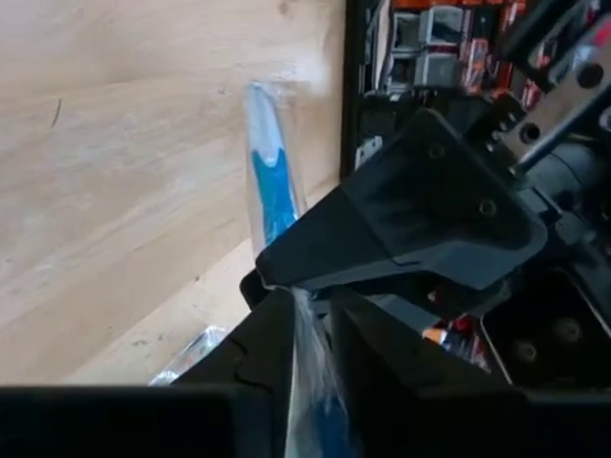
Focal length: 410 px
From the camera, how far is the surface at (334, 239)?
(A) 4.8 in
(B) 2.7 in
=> A
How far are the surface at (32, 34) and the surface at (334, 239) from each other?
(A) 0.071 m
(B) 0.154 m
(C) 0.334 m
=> B
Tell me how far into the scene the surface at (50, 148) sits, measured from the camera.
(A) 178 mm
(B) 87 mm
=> A
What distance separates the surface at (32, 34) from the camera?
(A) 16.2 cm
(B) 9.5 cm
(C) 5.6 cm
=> A
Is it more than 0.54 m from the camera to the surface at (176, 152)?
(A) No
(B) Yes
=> A
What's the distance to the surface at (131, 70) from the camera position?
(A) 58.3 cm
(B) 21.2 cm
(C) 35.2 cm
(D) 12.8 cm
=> B
